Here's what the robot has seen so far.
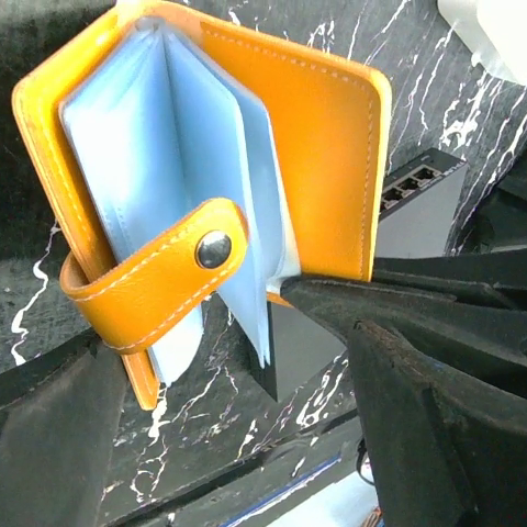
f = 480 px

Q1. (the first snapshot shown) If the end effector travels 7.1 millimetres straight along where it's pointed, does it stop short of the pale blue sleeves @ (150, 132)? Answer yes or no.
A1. Yes

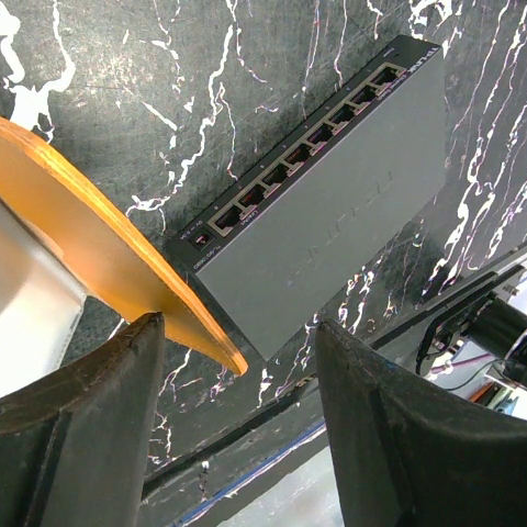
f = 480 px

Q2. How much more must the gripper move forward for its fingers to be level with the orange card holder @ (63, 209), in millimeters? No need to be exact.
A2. About 8 millimetres

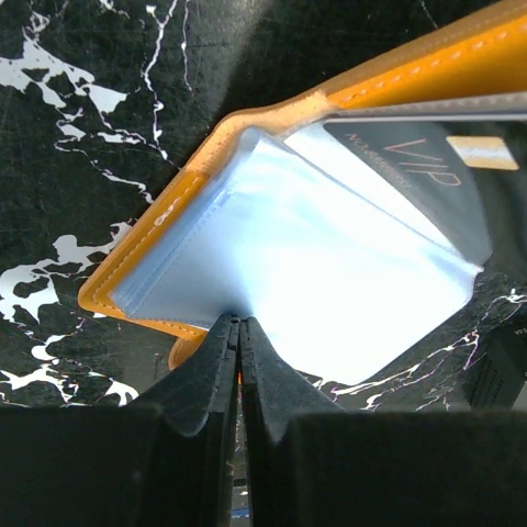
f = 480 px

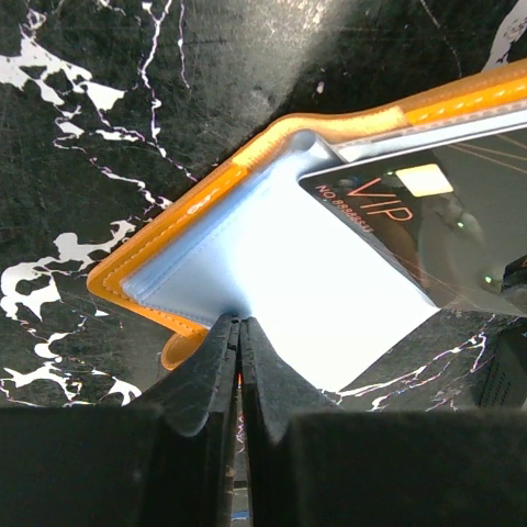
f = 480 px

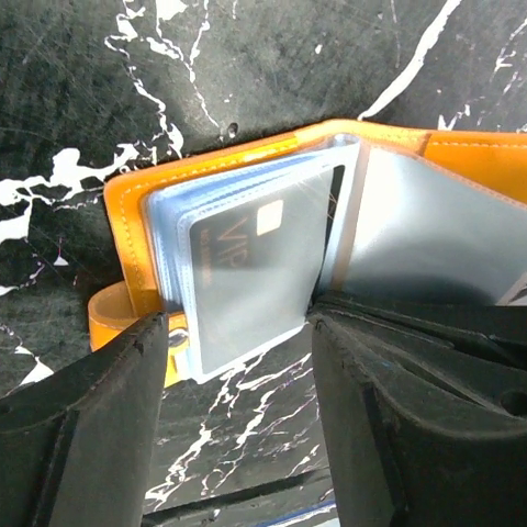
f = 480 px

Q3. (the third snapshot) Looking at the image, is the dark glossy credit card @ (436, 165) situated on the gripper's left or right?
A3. Right

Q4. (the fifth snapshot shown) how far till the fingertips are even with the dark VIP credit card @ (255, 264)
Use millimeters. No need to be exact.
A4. About 19 millimetres

